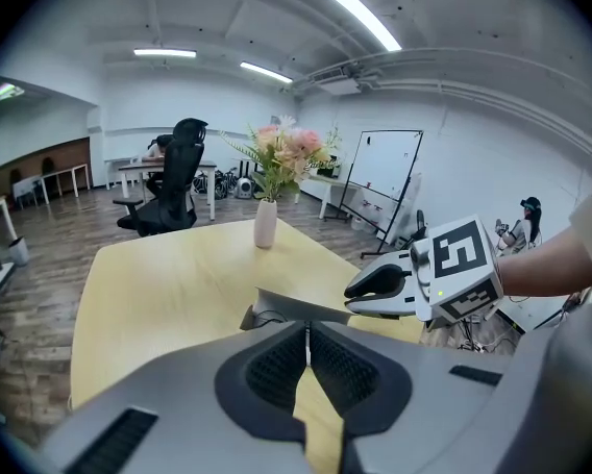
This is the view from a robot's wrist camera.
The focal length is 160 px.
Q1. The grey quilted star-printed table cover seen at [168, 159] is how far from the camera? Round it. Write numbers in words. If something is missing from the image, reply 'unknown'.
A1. unknown

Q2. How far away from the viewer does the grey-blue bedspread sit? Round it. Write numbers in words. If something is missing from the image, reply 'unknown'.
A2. unknown

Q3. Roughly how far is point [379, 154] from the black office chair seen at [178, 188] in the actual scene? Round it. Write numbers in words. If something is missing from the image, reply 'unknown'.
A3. two hundred sixty-eight centimetres

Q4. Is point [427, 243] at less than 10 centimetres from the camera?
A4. no

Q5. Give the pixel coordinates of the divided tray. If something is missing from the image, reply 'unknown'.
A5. unknown

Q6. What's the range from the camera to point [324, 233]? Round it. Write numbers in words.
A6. two hundred sixty-seven centimetres

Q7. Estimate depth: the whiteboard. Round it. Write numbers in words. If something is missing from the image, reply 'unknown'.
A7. two hundred sixteen centimetres

